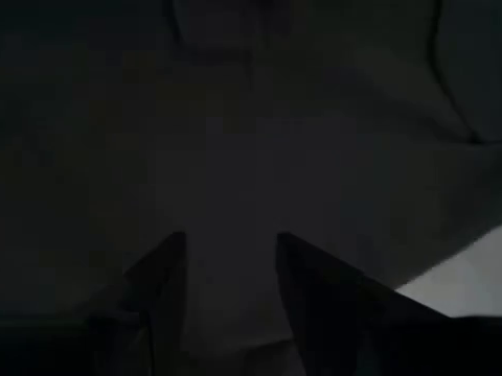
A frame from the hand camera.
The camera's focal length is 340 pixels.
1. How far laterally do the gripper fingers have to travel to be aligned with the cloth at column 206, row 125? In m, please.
0.012 meters left
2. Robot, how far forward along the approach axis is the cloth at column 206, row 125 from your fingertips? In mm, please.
134 millimeters
